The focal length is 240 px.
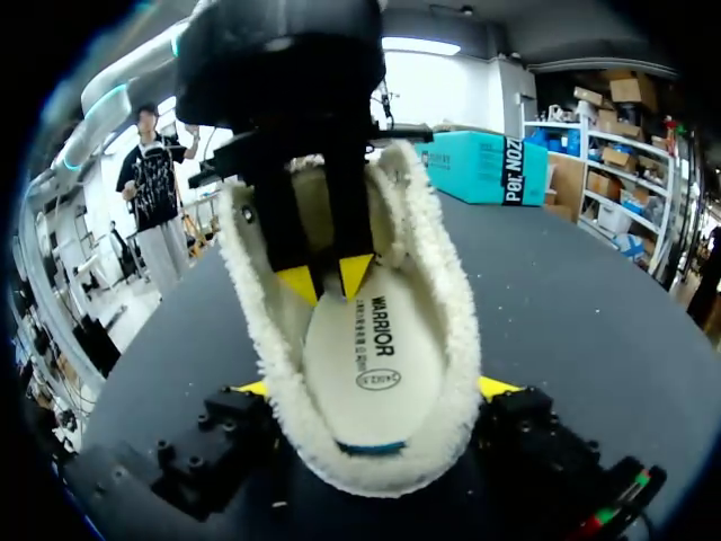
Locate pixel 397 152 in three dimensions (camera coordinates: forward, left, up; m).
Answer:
(0.101, -0.010, 0.066)

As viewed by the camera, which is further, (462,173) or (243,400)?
(462,173)

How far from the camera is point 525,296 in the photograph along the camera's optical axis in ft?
0.535

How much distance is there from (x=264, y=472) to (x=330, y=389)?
44mm

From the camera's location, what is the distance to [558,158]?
57.47 inches

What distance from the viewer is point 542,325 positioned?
0.135 m

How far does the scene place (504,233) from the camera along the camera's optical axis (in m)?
0.278

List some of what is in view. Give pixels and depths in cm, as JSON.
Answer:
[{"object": "shoe", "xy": [451, 339], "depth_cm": 7.2}, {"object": "insole", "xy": [372, 339], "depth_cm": 10.7}]

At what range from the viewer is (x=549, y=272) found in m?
0.192

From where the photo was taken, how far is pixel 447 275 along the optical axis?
82 mm

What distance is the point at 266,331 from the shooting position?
0.263ft

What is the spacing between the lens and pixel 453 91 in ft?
8.384

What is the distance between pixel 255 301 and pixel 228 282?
0.569ft

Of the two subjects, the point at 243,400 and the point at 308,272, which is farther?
the point at 308,272

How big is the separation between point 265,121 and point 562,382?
20.3cm

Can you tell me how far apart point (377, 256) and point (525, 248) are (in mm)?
200

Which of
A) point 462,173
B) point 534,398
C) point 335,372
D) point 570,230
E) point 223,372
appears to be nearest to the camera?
point 534,398

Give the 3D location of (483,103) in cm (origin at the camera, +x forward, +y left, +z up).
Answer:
(268.7, -178.3, 305.2)
